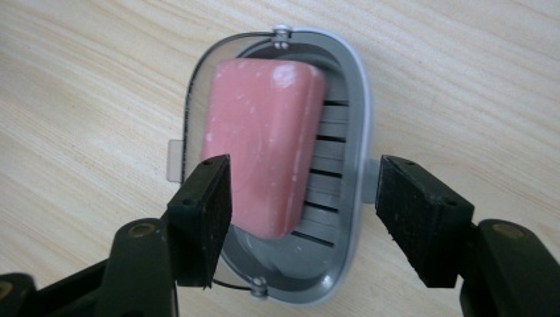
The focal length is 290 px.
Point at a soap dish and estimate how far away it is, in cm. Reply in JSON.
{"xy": [297, 263], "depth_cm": 16.3}
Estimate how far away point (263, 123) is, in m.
0.15
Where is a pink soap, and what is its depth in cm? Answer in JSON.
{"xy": [267, 93], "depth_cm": 14.8}
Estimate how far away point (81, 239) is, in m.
0.22
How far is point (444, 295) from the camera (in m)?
0.17
